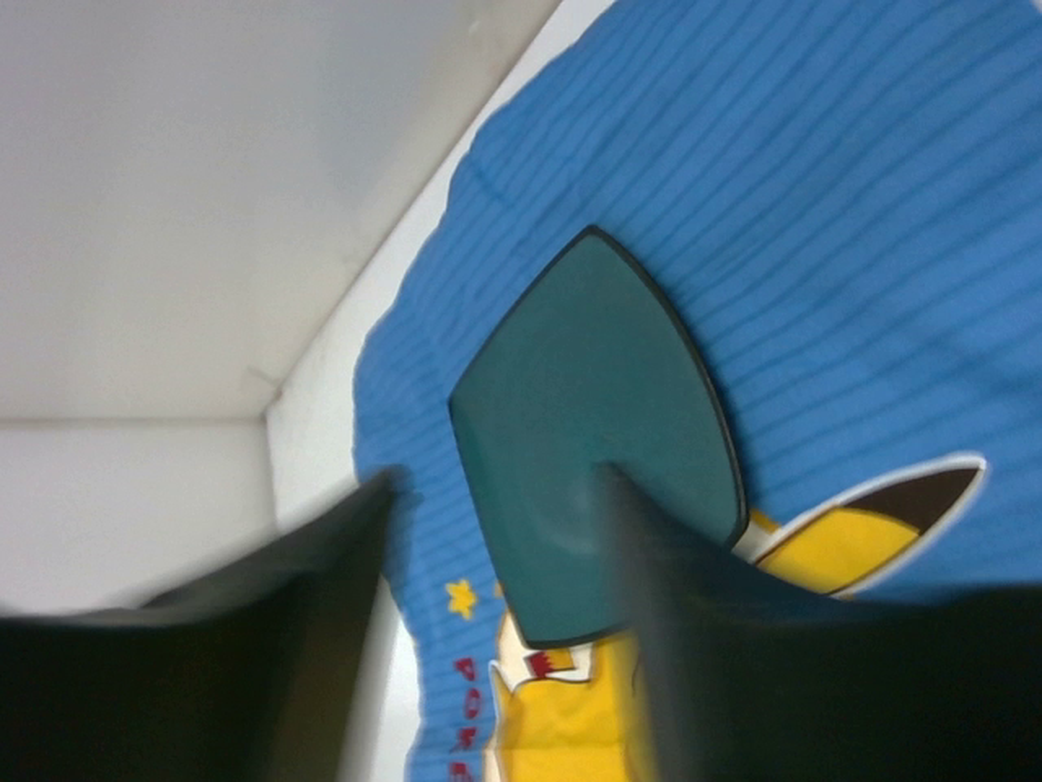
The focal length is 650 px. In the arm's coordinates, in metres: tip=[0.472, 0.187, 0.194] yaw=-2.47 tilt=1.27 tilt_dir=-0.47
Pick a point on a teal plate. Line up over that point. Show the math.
Teal plate: pixel (588, 378)
Where the gripper would land: (845, 488)
Error right in the picture ≈ -0.117 m
Error up in the picture ≈ 0.060 m
Picture right, in the arm's axes = (cos(yaw), sin(yaw)) = (cos(-2.47), sin(-2.47)) = (-0.783, -0.622)
Picture up, in the arm's axes = (-sin(yaw), cos(yaw)) = (0.622, -0.783)
Move = error right × picture right + error up × picture up = -0.117 × (-0.783, -0.622) + 0.060 × (0.622, -0.783) = (0.129, 0.026) m
Target = tip + move = (0.472, 0.187) + (0.129, 0.026) = (0.601, 0.213) m
Length of the move = √(0.129² + 0.026²) = 0.132 m
Lined up before moving (within 0.02 m)? 0.132 ≥ 0.02, so no
